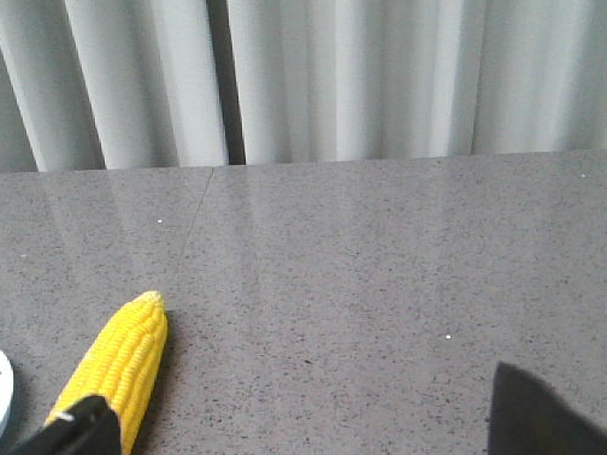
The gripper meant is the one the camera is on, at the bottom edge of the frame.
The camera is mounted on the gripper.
How much does the wrist need to advance for the fingertips to be even with the corn at [118, 362]? A rough figure will do.
=> 23 cm
which way to nudge the arm for the corn at [118, 362], left or right
=> left
